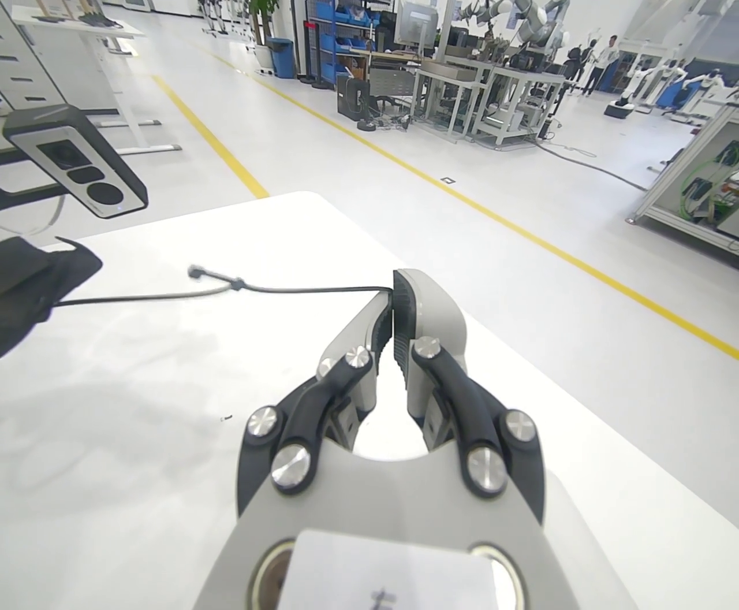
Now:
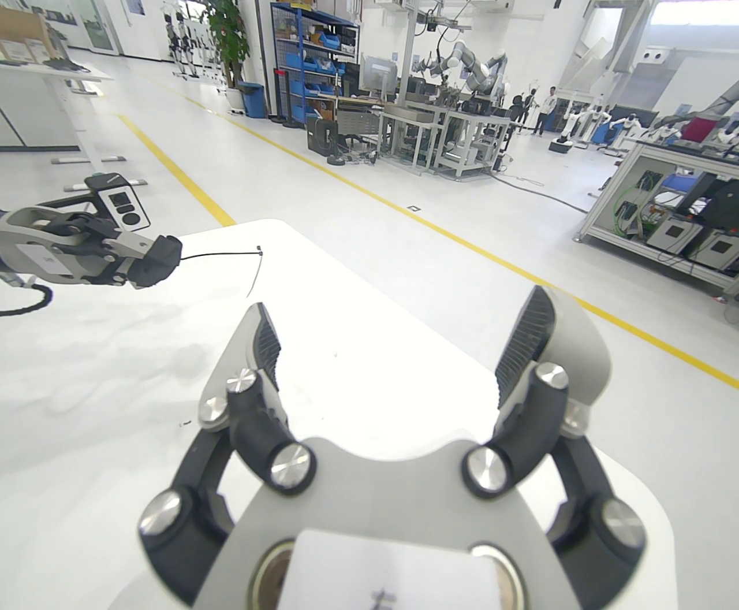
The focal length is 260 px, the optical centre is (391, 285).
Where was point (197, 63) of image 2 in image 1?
[226, 17]
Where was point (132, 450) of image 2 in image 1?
[174, 444]
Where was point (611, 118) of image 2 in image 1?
[686, 75]
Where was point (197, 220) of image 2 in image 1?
[231, 190]
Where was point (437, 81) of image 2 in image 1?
[483, 31]
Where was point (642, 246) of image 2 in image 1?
[710, 231]
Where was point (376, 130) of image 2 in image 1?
[410, 91]
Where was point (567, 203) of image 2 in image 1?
[621, 178]
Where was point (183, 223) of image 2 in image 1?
[218, 194]
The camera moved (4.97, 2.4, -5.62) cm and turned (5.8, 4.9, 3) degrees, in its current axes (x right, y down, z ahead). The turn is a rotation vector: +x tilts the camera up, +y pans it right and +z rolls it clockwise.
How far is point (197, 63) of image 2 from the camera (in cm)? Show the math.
Same point in image 1: (226, 17)
Lens distortion: small
Without the rotation = (226, 17) rotated by (-5.8, -4.9, -3) degrees = (197, 62)
Parallax in y = 62 − 63 = -1 px, too small to triangulate
Estimated depth ≈ 639.9 cm
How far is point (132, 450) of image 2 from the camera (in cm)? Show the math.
Same point in image 1: (174, 444)
Lens distortion: small
Without the rotation = (174, 444) rotated by (-5.8, -4.9, -3) degrees = (125, 513)
Parallax in y = 513 − 450 = 63 px
Pixels from centre = 513 − 285 = 228 px
Depth = (focal length × move down − pixels from centre × move ahead) ÷ parallax = (260 × 2.4 − 228 × (-5.62)) ÷ 63 = (624 − (-1281.36)) ÷ 63 = 1905.36 ÷ 63 = 30.2 cm
